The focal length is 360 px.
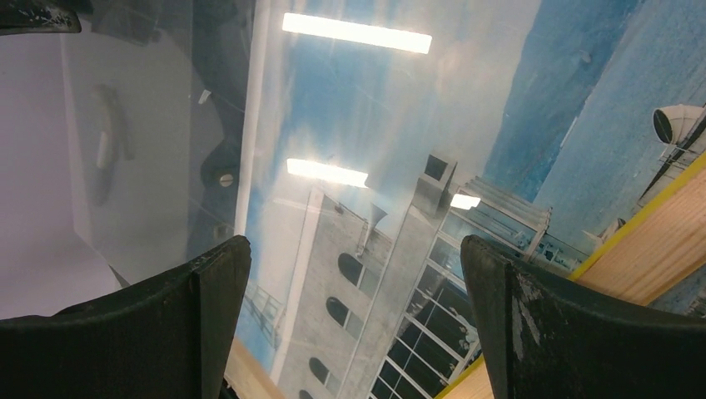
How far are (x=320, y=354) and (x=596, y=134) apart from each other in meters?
0.212

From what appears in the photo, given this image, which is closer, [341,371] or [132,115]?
[341,371]

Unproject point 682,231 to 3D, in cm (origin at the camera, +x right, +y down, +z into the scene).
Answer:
(9.6, 0.8, 10.6)

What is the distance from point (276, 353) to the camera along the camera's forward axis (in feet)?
0.954

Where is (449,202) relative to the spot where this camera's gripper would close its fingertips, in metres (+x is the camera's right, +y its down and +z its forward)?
(0.041, -0.016, 0.009)

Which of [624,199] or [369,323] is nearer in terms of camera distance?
[624,199]

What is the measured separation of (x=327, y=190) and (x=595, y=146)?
0.133 meters

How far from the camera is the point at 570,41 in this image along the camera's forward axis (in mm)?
116

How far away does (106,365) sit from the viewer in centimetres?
6.5

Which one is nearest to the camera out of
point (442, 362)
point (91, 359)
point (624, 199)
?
point (91, 359)

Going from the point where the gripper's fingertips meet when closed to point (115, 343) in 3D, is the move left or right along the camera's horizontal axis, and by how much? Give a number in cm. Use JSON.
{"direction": "left", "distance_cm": 4.4}

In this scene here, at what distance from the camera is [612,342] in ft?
0.201

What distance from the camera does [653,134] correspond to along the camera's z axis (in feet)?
0.354

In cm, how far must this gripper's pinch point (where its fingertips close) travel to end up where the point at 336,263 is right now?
7.2

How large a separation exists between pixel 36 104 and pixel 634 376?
612 millimetres

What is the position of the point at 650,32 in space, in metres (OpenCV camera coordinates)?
(0.084, -0.050, 0.103)

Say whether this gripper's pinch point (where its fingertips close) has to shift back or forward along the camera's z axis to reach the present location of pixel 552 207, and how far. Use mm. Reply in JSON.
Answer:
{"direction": "back", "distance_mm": 19}

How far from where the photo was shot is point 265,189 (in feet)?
0.826

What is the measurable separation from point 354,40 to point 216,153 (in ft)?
0.431

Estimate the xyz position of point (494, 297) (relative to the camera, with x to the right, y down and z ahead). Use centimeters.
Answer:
(4.3, 3.0, 11.6)

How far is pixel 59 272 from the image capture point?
563 millimetres

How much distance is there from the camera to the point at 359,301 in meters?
0.212

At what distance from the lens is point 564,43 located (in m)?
0.118

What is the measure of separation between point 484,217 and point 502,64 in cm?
5.9

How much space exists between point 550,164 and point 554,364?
0.074 meters

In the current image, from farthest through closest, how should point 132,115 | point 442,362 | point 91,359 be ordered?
point 132,115, point 442,362, point 91,359

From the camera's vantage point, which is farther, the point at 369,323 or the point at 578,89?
the point at 369,323
